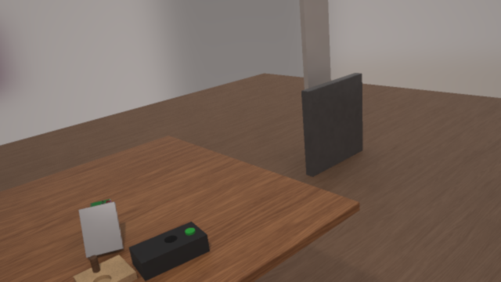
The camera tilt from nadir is 70°.
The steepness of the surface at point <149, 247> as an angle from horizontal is 0°.
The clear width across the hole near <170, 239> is 0.034 m.
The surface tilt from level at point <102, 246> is 55°.
